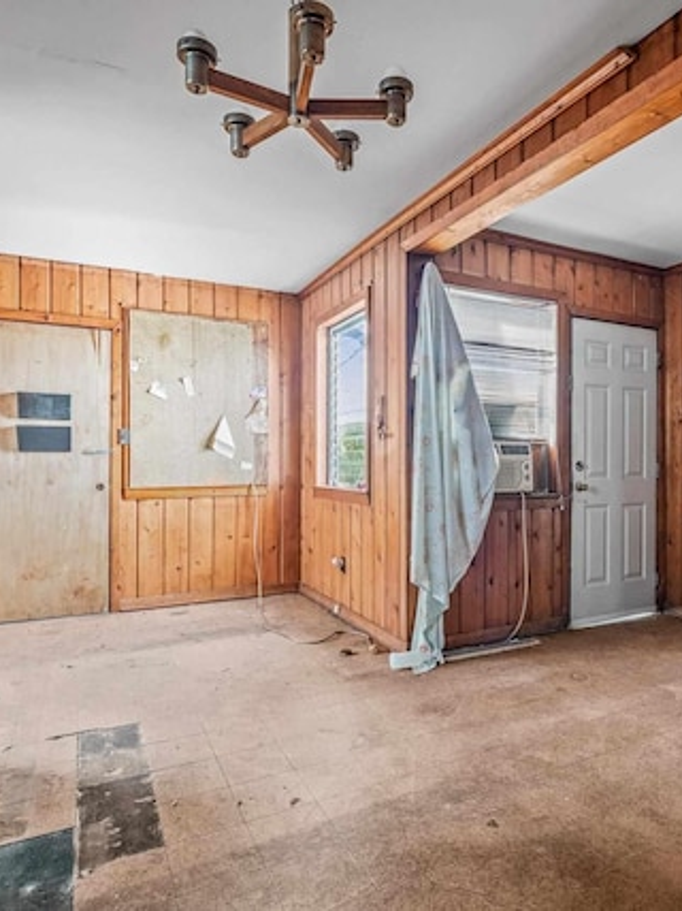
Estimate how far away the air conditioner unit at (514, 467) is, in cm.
386.7
